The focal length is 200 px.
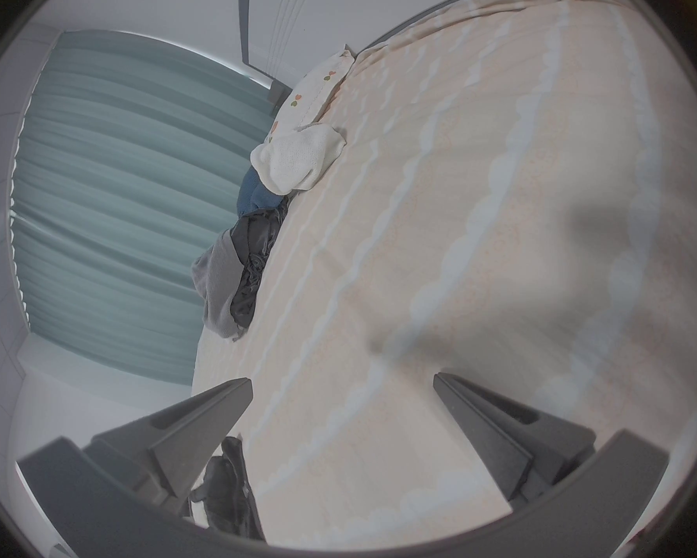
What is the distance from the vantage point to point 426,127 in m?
0.15

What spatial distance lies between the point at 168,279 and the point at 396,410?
6.574 feet

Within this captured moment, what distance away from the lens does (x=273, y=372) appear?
231mm

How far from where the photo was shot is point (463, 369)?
0.09 meters

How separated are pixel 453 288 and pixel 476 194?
58 mm

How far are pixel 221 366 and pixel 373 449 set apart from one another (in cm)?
53.5

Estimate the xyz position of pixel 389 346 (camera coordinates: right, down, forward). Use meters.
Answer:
(0.026, 0.042, 0.122)

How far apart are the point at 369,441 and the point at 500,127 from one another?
0.22 metres

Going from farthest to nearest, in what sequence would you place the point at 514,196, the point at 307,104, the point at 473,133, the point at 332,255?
the point at 307,104 > the point at 332,255 > the point at 473,133 > the point at 514,196

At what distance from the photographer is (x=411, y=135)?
167 mm

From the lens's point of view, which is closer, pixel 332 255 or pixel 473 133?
pixel 473 133

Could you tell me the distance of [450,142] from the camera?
0.13 meters

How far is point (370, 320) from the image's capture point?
0.14m

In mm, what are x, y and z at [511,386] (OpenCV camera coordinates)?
(70, 45, 67)

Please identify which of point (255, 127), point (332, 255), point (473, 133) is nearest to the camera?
point (473, 133)

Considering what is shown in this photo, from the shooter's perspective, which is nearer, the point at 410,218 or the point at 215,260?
the point at 410,218

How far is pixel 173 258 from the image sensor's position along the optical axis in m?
1.30

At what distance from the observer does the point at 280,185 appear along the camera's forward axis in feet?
1.06

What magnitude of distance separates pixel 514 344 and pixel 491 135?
0.13 meters

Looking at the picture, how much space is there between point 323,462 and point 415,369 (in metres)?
0.11

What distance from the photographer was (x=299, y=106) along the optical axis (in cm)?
47.3

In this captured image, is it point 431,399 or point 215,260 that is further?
point 215,260

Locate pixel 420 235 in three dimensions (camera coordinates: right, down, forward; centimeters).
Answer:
(4.8, -2.9, 13.0)
